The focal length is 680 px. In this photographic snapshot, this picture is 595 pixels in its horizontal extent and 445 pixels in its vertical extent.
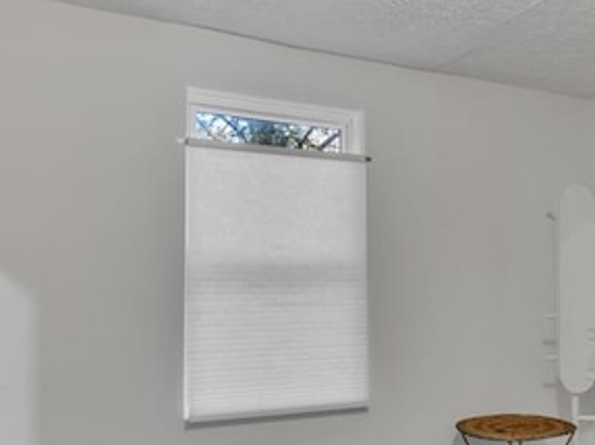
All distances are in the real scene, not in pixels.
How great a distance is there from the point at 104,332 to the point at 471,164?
207 cm

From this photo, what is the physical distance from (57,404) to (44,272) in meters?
0.53

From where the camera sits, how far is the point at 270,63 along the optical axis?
10.7ft

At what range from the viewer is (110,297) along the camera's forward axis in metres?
2.87

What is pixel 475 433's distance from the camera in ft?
10.3

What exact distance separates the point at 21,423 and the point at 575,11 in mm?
2776

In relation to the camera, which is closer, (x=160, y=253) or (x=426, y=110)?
(x=160, y=253)

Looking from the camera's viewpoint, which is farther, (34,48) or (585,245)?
(585,245)

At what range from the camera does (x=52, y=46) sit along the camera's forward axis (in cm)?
289

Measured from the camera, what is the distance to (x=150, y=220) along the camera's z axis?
2.96 metres

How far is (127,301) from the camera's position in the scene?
9.48ft

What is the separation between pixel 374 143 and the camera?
135 inches

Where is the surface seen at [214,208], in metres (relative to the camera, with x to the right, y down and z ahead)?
(-0.36, -0.06, 3.04)

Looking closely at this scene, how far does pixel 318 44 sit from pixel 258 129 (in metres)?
0.49

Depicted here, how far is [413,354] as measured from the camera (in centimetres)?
341

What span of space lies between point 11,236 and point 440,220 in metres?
2.03

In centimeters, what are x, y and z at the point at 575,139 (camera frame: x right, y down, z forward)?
(168, -50, 399)

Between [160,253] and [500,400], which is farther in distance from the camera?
[500,400]

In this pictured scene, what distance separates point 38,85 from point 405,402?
221 cm

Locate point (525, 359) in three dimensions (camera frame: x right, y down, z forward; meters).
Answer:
(1.29, 0.78, 3.69)

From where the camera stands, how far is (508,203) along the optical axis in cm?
374
